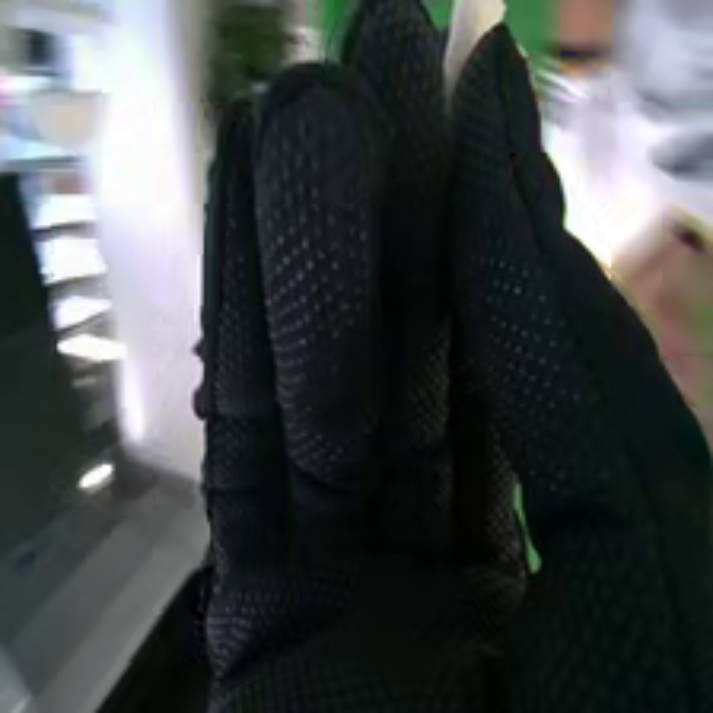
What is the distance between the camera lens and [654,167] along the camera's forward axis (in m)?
0.65

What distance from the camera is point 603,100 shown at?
0.66 metres

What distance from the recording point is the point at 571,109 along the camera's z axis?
68.5 centimetres

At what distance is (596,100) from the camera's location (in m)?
0.66

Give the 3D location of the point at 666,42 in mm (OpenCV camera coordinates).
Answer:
(507, -289, 590)

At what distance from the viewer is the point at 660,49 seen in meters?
0.59

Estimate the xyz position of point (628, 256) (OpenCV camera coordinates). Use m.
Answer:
(0.533, -0.109, 0.706)

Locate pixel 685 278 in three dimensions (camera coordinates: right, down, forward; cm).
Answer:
(60.7, -7.9, 66.4)

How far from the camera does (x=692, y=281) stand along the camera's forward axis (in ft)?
2.17

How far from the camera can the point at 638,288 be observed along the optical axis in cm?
71.2

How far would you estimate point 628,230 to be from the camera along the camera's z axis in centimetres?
69.4

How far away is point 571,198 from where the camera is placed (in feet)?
2.39
